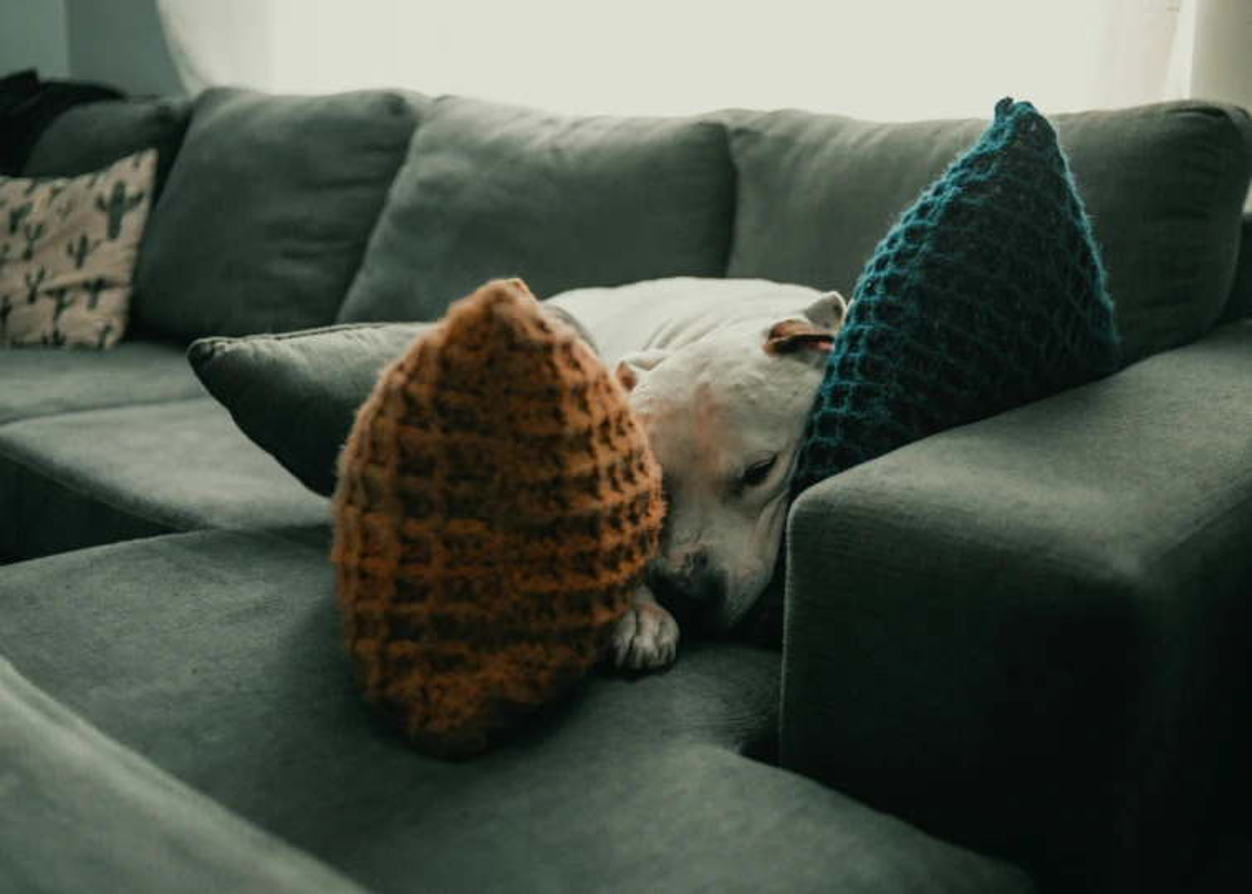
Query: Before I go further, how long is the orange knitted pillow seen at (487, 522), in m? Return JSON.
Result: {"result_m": 0.44}
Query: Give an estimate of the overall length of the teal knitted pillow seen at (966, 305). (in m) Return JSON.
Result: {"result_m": 0.44}
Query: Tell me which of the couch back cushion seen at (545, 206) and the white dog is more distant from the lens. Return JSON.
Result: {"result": "couch back cushion"}
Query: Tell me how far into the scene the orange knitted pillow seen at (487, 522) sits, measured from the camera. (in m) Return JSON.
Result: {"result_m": 1.66}
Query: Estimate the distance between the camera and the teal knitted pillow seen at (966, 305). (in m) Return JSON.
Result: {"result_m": 1.81}
